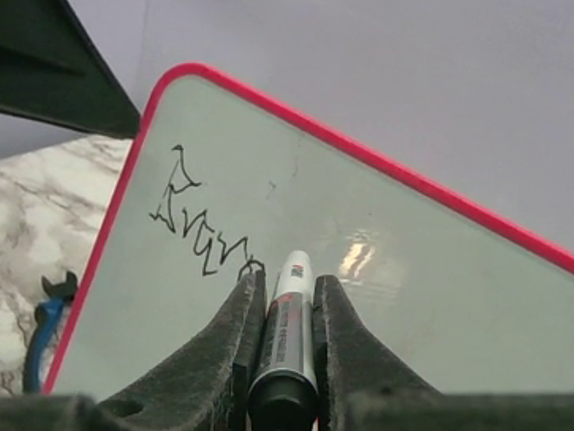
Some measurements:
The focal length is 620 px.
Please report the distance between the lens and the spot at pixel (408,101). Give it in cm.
65.7cm

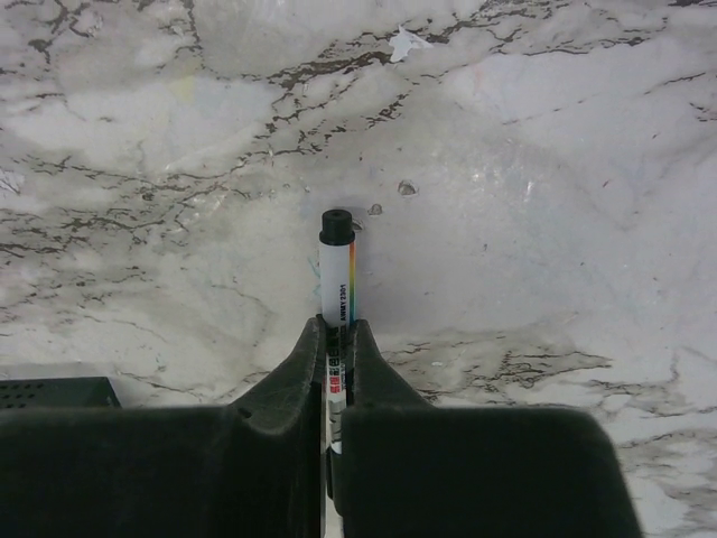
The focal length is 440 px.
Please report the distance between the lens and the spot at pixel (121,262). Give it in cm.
14.5cm

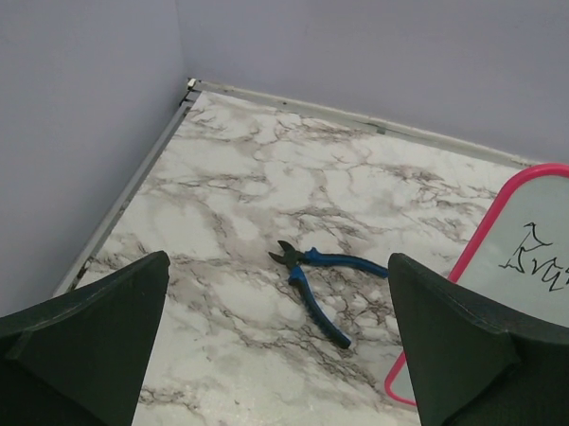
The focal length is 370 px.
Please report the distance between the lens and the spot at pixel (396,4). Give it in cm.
51.7cm

